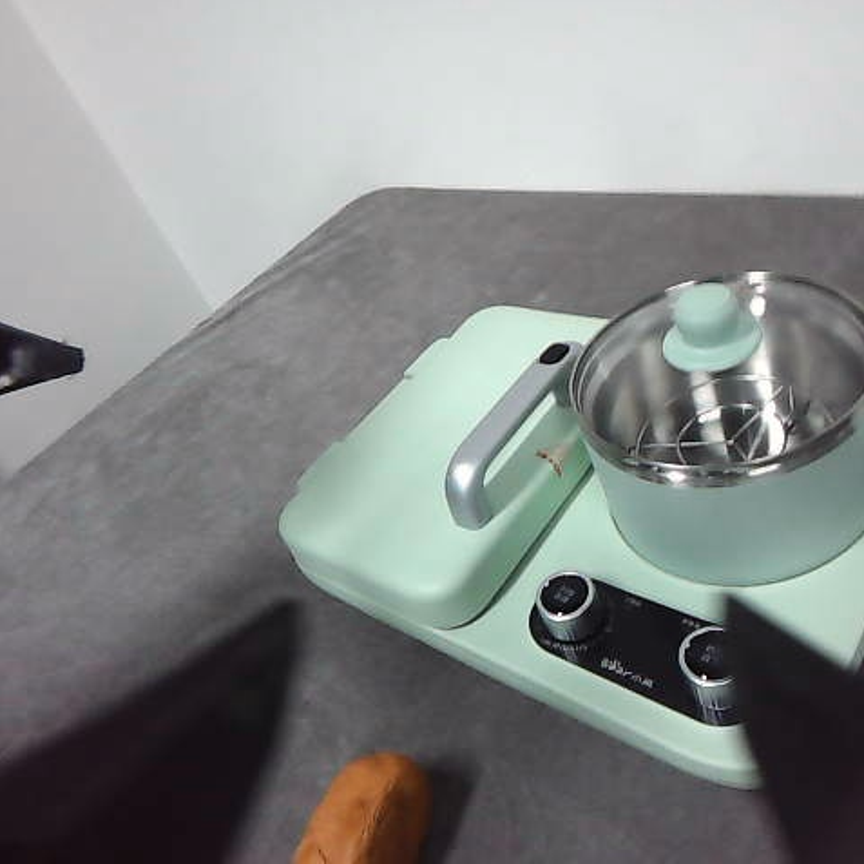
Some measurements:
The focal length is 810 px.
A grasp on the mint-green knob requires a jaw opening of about 4.4cm.
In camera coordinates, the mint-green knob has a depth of 40.2cm.
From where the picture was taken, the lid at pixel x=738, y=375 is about 42.3cm away.
